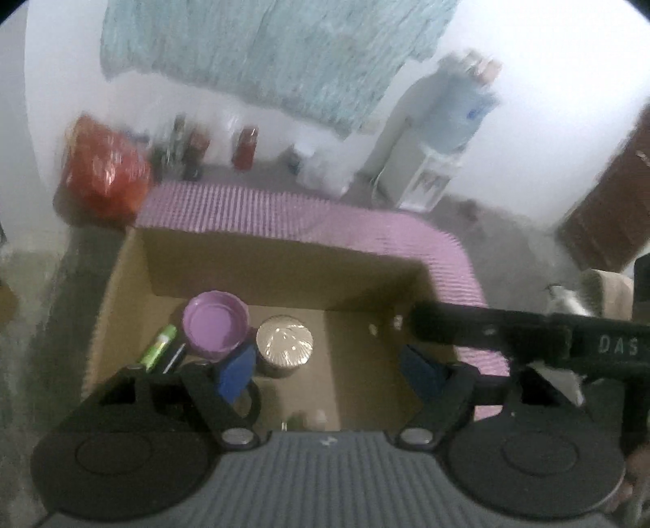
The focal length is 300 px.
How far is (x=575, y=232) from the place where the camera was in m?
2.140

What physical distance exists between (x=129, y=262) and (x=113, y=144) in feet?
2.711

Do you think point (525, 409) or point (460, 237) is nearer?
point (525, 409)

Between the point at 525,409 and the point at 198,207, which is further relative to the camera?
the point at 198,207

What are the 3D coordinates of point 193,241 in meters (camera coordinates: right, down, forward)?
(-0.132, -0.034, 0.277)

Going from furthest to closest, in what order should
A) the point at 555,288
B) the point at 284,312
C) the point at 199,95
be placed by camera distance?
the point at 199,95, the point at 555,288, the point at 284,312

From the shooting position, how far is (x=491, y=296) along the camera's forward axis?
4.663 ft

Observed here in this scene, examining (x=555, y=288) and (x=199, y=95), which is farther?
(x=199, y=95)

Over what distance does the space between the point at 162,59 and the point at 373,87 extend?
94.0 cm

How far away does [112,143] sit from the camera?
723 mm

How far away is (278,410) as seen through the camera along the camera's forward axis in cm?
28.6

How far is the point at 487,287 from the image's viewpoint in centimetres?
145.4

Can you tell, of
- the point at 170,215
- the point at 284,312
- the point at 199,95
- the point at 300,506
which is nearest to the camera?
the point at 300,506

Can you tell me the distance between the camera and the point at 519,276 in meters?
1.643

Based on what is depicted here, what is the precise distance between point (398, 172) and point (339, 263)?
1301 mm

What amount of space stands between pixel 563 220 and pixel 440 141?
203.5cm

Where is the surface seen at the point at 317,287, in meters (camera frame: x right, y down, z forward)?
(-0.012, 0.014, 0.357)

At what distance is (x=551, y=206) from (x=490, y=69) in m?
1.689

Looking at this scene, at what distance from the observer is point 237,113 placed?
3.847 feet

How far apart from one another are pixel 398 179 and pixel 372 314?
4.070 ft

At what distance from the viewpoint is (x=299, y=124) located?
51.07 inches

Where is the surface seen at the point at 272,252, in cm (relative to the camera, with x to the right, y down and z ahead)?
(-5.7, -2.4, 30.6)

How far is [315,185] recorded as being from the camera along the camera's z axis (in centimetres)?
140.6
